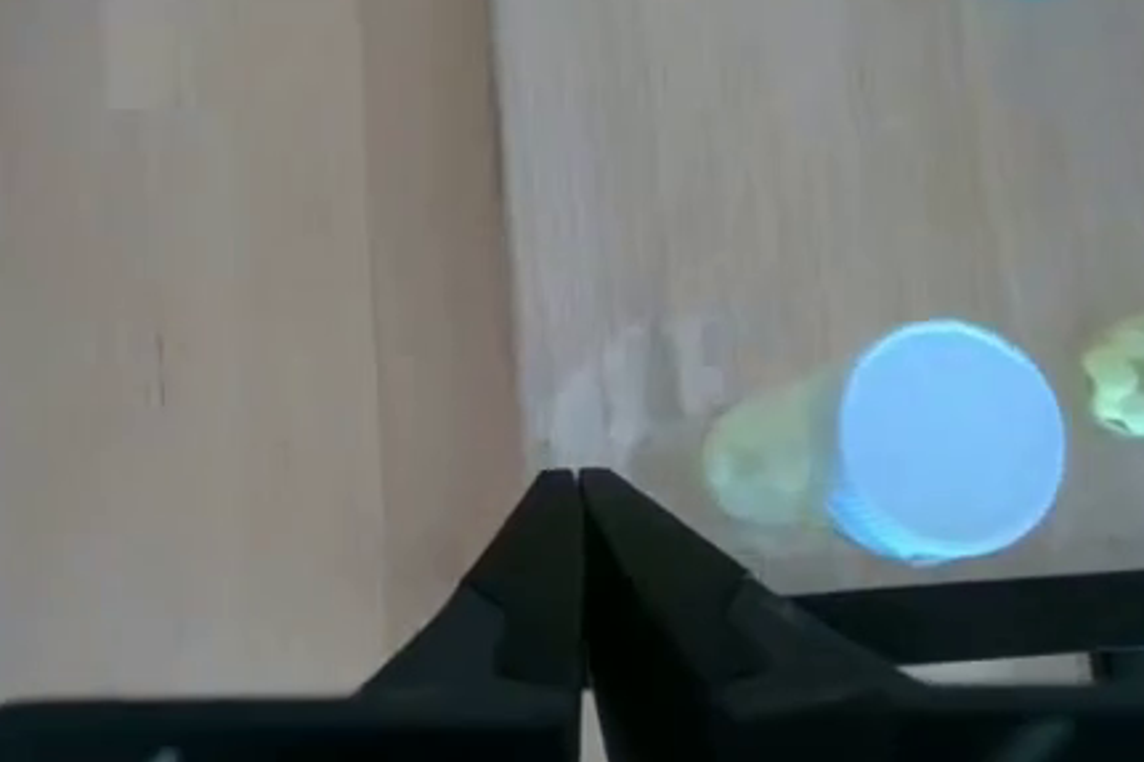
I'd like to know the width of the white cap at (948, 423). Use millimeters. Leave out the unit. 25
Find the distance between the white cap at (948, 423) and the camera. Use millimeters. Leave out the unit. 95
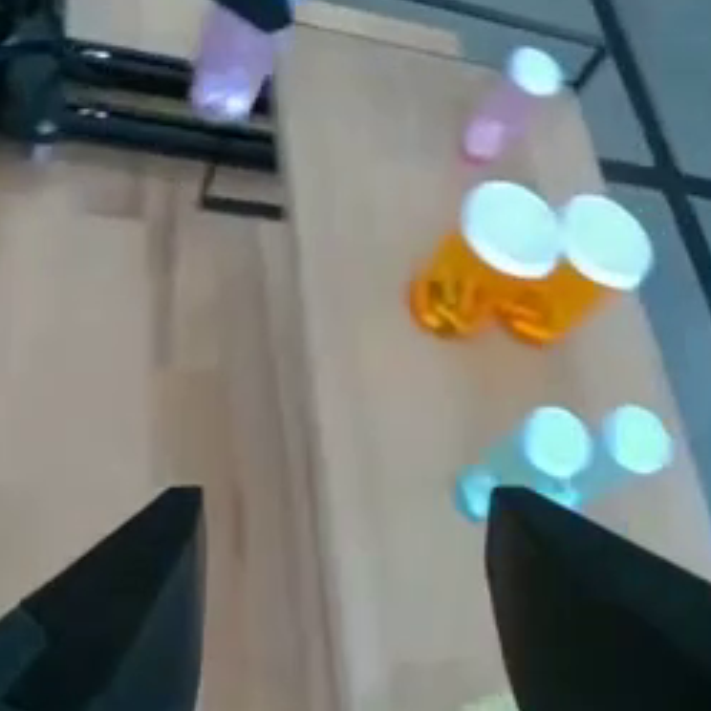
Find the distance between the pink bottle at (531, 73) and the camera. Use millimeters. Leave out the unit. 467
